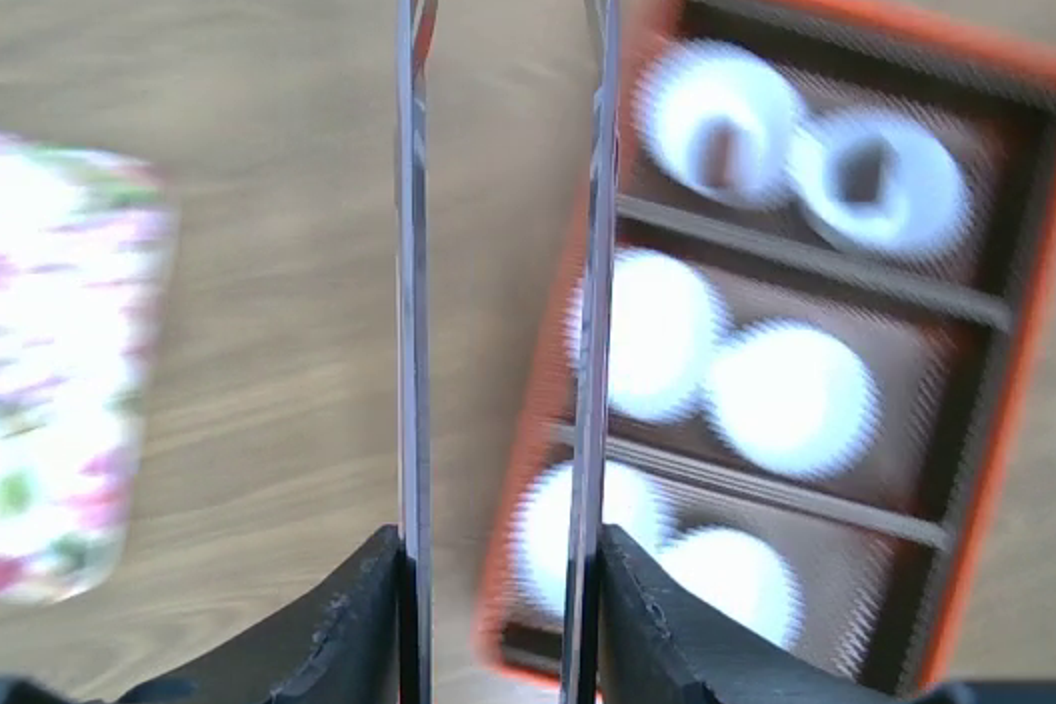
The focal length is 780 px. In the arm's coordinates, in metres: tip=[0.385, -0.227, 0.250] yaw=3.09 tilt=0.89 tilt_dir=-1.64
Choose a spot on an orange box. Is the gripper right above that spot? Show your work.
Orange box: pixel (847, 13)
Spot straight below the gripper: (495, 488)
Offset right in the image ~ 0.157 m
Offset up in the image ~ 0.210 m
Image right, in the arm's axes = (cos(yaw), sin(yaw)) = (cos(3.09), sin(3.09)) = (-0.999, 0.052)
Image up, in the arm's axes = (-sin(yaw), cos(yaw)) = (-0.052, -0.999)
Move = offset right * image right + offset up * image up = 0.157 * (-0.999, 0.052) + 0.210 * (-0.052, -0.999) = (-0.168, -0.202) m
New position = tip + move = (0.385, -0.227) + (-0.168, -0.202) = (0.217, -0.429) m
Length of the move = sqrt((-0.168)**2 + (-0.202)**2) = 0.263 m
Lined up (within 0.02 m)? 0.263 >= 0.02, so no
